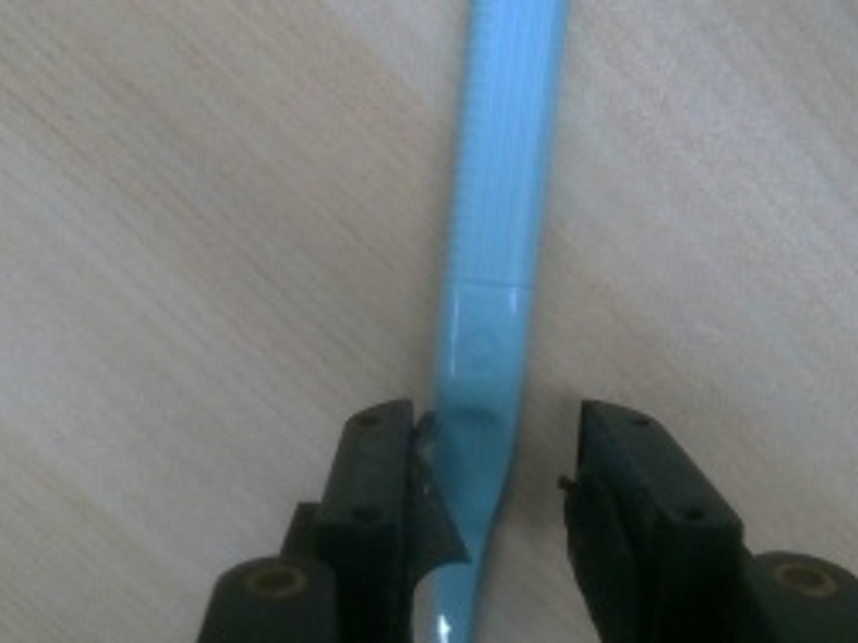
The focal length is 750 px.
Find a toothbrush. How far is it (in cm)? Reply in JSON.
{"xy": [514, 53], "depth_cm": 8.7}
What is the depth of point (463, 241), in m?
0.092
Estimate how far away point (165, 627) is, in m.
0.127
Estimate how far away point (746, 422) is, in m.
0.113
